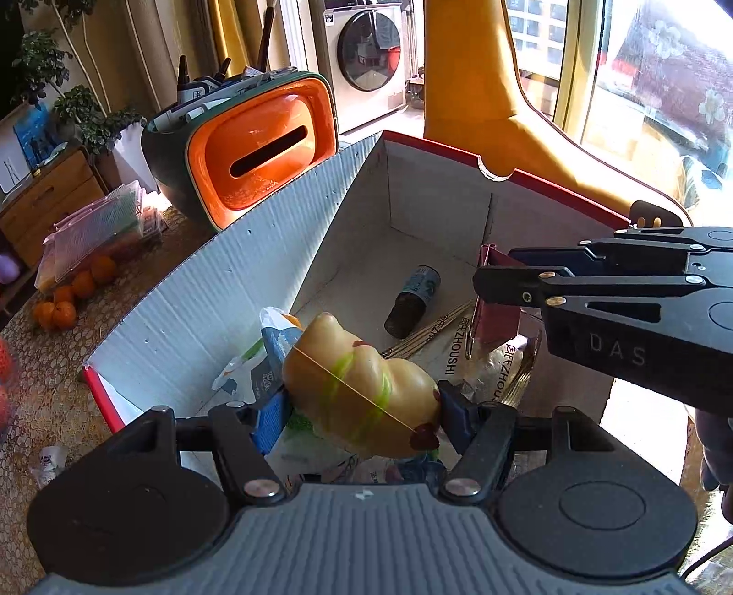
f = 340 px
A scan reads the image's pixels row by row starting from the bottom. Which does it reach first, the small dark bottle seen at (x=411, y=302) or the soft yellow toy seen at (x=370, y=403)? the soft yellow toy
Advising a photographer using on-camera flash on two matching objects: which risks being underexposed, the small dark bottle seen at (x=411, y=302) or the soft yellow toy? the small dark bottle
